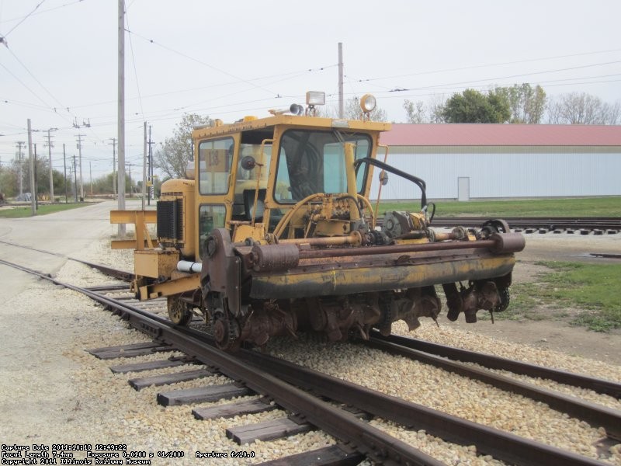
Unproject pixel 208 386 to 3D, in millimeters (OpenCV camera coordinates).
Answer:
(-1006, 1511, 6164)

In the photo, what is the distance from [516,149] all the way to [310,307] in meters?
50.0

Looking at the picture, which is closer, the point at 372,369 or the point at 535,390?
the point at 535,390

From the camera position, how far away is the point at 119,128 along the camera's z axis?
79.4 feet

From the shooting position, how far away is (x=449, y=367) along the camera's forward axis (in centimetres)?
645

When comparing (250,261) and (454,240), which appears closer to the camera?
(250,261)

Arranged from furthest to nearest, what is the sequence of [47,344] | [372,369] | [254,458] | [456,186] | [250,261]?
[456,186] → [47,344] → [372,369] → [250,261] → [254,458]

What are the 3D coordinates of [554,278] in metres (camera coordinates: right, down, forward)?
(4.90, 0.91, 12.55)

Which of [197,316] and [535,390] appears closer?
[535,390]

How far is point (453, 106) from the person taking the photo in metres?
66.9

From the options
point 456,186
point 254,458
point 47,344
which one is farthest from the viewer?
point 456,186

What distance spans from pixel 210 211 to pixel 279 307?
7.05 feet

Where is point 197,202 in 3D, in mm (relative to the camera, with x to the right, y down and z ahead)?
(-1444, -392, 8000)

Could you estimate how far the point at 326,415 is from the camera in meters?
5.02

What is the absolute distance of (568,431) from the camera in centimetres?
488

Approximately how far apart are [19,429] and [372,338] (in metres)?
4.07

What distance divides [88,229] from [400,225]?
29.6 m

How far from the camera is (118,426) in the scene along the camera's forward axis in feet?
17.1

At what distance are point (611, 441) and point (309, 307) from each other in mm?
2857

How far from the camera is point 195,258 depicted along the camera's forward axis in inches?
325

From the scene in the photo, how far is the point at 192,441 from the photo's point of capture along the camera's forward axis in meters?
4.86

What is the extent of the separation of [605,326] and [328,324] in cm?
461

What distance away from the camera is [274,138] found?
22.3ft
